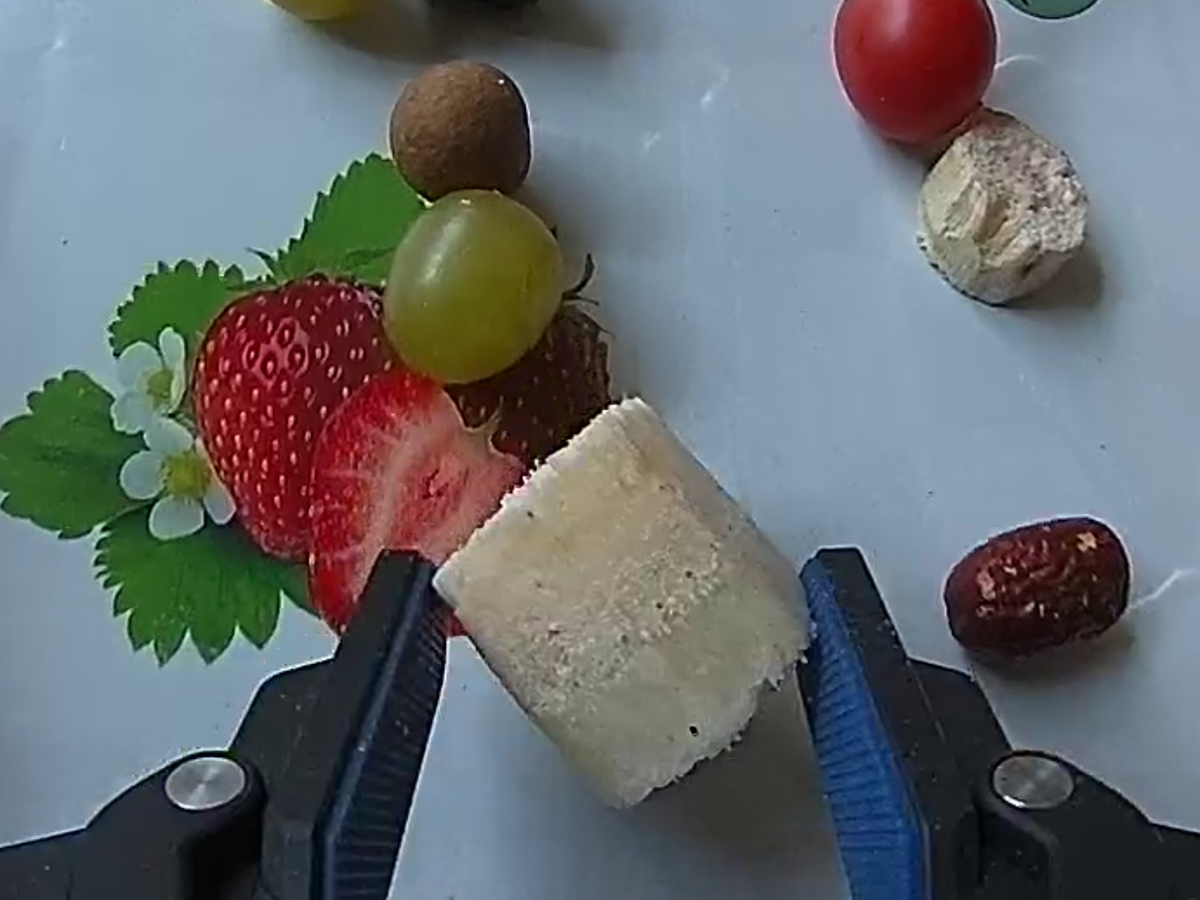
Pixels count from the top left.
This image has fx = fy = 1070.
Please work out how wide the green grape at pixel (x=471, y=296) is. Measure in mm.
23 millimeters

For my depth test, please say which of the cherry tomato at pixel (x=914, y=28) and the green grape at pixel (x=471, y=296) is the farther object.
the cherry tomato

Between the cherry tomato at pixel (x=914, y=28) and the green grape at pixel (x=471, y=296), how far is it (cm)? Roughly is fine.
9 centimeters

